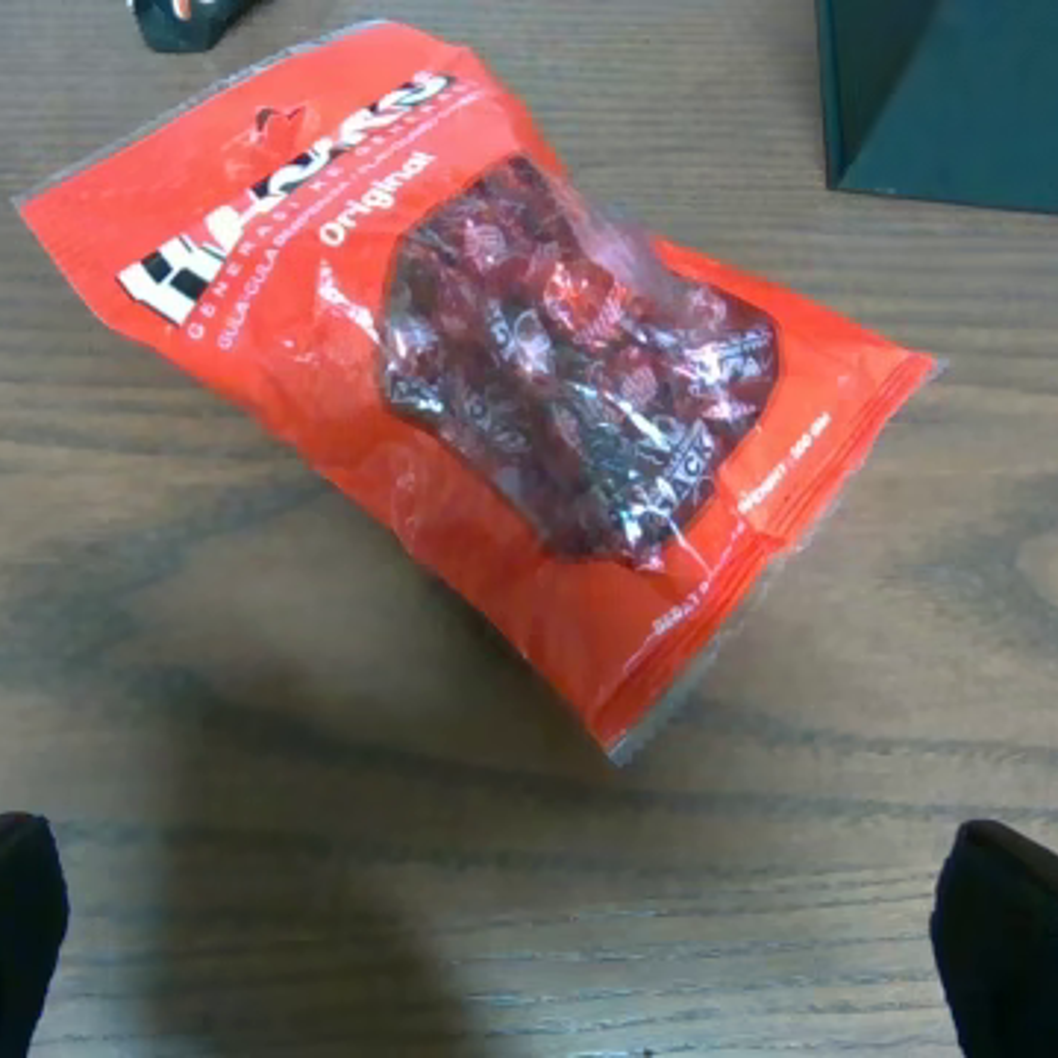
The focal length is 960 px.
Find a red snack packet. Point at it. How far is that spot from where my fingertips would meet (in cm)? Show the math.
Where the fingertips would meet: pixel (482, 867), depth ≈ 9.5 cm
Red snack packet: pixel (592, 409), depth ≈ 17.9 cm
Forward = object depth − fingertip depth = 17.9 − 9.5 = 8.4 cm
Right of the fingertips ≈ 2.0 cm
Down from the fingertips ≈ -5.6 cm
Total distance = √(forward² + right² + down²) = √(8.4² + 2.0² + (-5.6)²) = 10.3 cm
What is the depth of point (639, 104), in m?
0.254
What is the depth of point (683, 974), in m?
0.181
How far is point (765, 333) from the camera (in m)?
0.192
